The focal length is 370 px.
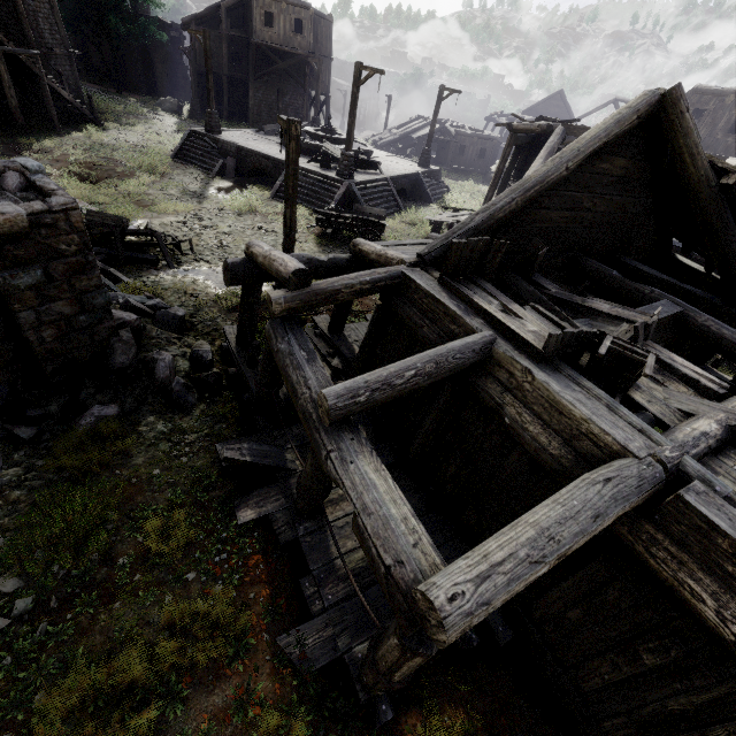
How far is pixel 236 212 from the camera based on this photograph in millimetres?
16812

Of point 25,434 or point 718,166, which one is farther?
point 718,166

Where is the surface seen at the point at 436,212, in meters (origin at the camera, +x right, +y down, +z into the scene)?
(4.29, -9.76, 23.05)

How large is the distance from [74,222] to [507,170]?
21630mm

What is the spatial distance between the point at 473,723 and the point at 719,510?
3581 mm

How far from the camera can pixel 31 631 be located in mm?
3982

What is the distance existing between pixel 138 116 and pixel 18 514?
114ft

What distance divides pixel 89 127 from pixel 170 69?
26.5m

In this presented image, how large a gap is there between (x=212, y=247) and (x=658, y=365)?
1365 centimetres

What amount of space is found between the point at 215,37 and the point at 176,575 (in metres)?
43.9

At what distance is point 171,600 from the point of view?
14.3 ft

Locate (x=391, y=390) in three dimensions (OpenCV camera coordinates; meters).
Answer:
(0.28, 0.27, 4.38)

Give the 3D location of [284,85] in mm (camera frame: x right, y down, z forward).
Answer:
(-7731, -26180, 34125)

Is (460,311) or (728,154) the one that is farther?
(728,154)

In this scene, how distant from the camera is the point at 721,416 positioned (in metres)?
4.27

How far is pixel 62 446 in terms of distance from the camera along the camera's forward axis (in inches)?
231

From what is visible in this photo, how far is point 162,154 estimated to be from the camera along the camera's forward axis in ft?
69.7

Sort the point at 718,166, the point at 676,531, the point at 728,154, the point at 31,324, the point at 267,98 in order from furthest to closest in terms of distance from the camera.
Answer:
the point at 267,98 > the point at 728,154 > the point at 718,166 > the point at 31,324 > the point at 676,531

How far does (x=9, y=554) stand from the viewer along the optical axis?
4.49 m

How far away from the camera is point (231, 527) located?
5453 mm

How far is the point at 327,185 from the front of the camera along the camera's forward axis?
1903 cm

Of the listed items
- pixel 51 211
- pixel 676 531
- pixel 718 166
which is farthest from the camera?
pixel 718 166

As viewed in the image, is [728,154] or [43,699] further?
[728,154]
